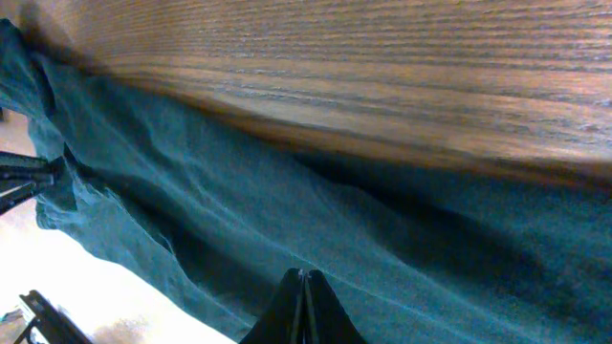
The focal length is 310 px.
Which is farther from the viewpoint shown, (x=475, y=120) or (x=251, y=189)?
(x=251, y=189)

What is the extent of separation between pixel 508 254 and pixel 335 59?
0.089m

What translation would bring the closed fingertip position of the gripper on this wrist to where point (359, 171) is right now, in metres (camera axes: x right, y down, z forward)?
(0.022, -0.035, 0.027)

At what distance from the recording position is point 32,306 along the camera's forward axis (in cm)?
49.8

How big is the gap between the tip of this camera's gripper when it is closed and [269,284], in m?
0.082

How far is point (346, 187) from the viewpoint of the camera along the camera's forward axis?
12.3 centimetres

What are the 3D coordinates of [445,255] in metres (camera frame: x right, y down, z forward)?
(0.049, 0.029, 0.106)

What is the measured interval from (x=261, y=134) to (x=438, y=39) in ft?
0.276

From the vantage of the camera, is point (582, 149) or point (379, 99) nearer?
point (582, 149)

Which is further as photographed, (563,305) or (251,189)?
(251,189)

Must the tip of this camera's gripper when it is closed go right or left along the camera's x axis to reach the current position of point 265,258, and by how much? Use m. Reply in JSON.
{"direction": "left", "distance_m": 0.020}

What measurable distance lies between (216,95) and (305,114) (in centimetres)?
5.6

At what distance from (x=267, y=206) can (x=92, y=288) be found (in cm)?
31.9

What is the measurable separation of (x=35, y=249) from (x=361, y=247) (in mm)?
537

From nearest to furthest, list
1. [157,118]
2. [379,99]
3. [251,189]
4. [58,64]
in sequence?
[379,99], [251,189], [157,118], [58,64]

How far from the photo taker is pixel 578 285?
0.291 ft

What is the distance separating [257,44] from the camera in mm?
137

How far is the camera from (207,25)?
0.152 meters

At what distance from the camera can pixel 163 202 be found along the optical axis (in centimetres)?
20.5

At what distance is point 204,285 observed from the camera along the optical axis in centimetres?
19.1

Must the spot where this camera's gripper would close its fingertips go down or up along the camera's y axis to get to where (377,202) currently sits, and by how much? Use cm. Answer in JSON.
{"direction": "up", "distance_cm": 2.3}

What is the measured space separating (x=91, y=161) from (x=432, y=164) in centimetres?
24.4

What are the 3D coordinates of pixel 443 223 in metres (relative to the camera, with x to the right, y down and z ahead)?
(0.049, 0.018, 0.107)

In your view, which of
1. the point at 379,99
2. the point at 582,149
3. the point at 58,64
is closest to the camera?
the point at 582,149

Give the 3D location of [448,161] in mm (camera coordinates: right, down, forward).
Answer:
(49, -3, 104)

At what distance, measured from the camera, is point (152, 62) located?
18.4cm

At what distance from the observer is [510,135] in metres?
0.092
